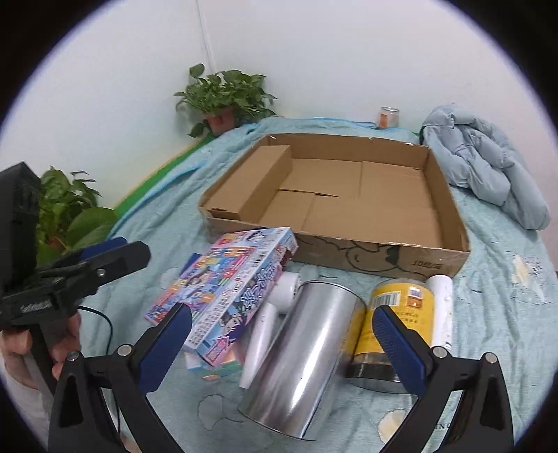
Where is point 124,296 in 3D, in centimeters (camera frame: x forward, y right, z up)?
(30.8, -29.3, -11.0)

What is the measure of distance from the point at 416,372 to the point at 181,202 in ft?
1.877

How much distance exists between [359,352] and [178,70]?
1.148 meters

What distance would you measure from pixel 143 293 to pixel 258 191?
288 mm

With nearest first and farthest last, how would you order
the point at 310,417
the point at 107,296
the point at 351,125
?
1. the point at 310,417
2. the point at 107,296
3. the point at 351,125

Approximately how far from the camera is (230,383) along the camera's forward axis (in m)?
0.204

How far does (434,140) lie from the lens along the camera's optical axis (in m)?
0.433

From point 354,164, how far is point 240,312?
1.572 ft

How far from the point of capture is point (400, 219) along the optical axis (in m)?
0.361

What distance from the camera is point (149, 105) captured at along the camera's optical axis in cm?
63.6

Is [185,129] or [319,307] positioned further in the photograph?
[185,129]

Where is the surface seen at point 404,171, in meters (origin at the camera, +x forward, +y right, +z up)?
(0.467, 0.315, 0.170)

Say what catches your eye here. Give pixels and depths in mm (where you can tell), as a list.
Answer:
- shallow cardboard tray (447, 197): 296 mm
- long brown carton (258, 181): 396 mm
- blue quilted bed (495, 296)

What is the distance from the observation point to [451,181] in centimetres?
39.6

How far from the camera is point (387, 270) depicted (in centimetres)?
25.9

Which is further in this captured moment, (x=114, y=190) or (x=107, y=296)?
(x=114, y=190)

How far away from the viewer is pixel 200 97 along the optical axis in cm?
73.3

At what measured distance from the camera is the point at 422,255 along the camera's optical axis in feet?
0.720
